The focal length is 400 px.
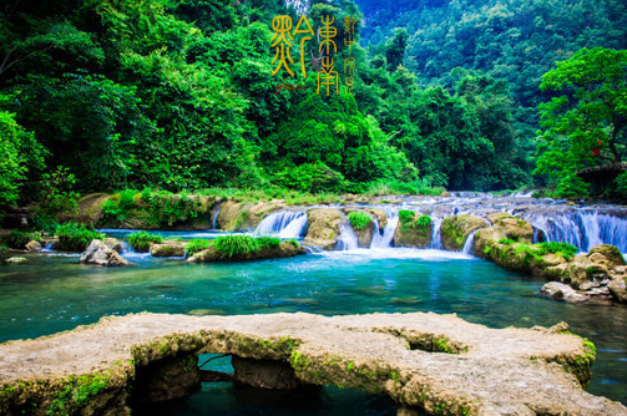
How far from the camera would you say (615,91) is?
60.7 ft

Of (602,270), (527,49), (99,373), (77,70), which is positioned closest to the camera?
(99,373)

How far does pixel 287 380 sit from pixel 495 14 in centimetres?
7518

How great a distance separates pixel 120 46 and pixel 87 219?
824cm

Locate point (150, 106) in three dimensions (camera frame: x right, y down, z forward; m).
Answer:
(-8.24, -5.10, 20.15)

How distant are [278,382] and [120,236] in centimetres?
1231

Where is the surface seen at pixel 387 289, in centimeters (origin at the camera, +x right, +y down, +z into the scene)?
(150, 168, 811)

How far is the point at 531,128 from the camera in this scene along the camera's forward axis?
156ft

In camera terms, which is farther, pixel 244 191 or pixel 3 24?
pixel 244 191

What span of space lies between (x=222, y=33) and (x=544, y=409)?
98.3 ft

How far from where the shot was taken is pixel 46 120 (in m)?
14.4

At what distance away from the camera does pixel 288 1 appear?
147 ft

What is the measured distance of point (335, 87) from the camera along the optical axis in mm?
28899

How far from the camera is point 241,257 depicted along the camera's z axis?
37.0 feet

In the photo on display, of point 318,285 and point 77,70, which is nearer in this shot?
point 318,285

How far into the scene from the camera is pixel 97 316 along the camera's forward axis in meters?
5.78

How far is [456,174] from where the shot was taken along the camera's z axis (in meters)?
41.6

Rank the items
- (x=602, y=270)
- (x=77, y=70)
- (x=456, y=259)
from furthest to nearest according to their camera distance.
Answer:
(x=77, y=70) → (x=456, y=259) → (x=602, y=270)

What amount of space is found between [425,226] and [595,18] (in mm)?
62723

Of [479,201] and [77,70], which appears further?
[479,201]

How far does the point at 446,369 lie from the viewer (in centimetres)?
268

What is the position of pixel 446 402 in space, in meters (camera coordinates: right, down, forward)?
(0.77, 1.13, 2.28)

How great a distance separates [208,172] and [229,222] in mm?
5616
